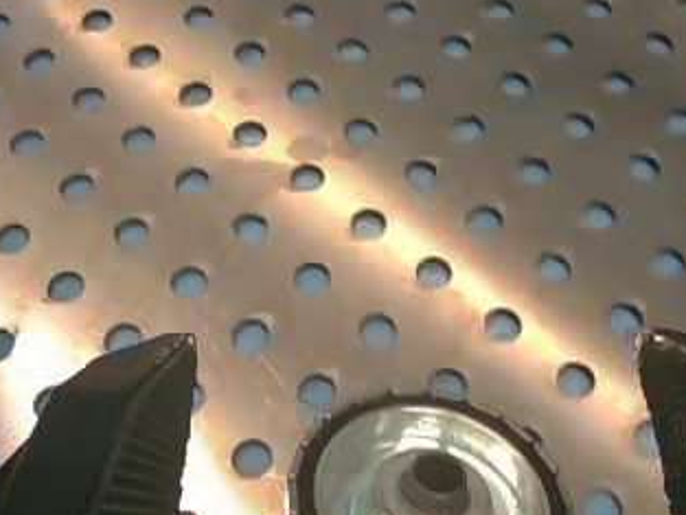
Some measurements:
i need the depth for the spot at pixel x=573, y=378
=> The camera is 6.2 in from the spot at pixel x=573, y=378.
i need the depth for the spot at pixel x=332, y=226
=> The camera is 6.7 in from the spot at pixel x=332, y=226.
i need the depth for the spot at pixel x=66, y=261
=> The camera is 6.4 in from the spot at pixel x=66, y=261.
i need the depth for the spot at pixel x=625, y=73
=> The camera is 7.9 in from the spot at pixel x=625, y=73.
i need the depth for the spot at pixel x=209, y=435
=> The camera is 5.8 in from the spot at pixel x=209, y=435.
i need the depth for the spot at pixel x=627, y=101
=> The camera is 7.7 in from the spot at pixel x=627, y=101.
